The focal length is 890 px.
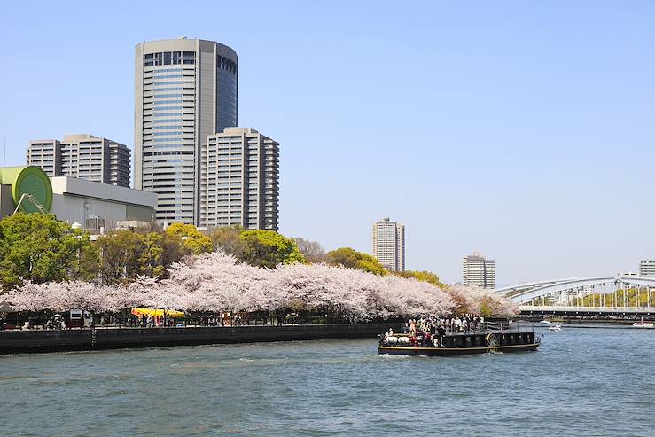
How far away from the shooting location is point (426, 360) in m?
68.6

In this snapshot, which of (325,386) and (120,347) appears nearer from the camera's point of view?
(325,386)

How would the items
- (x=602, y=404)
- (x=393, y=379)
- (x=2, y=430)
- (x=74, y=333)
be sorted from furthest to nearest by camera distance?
(x=74, y=333)
(x=393, y=379)
(x=602, y=404)
(x=2, y=430)

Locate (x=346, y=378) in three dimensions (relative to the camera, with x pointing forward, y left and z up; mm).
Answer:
(54719, -1201, -9825)

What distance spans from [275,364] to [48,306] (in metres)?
26.1

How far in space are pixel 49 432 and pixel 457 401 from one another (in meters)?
21.0

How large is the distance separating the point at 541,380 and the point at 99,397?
92.1 ft

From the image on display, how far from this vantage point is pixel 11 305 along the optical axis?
76.4 metres

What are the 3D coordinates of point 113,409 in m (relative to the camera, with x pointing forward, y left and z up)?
(40.09, 9.64, -8.60)

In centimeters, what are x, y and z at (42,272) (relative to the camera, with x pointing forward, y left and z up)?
(7944, 2552, -483)

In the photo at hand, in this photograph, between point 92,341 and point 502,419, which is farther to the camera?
point 92,341

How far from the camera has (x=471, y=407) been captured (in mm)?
44094

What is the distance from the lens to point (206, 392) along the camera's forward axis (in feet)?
151

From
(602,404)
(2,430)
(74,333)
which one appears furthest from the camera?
(74,333)

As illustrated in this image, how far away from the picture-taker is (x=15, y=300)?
7569cm

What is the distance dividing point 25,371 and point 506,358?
1532 inches

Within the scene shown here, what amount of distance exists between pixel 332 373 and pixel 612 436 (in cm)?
2346

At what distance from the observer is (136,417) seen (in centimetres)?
3844

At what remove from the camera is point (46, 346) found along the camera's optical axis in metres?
66.4

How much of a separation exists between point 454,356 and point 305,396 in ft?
94.6

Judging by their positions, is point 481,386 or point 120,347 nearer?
point 481,386

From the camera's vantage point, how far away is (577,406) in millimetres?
44781

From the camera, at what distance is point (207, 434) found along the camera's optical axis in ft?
115
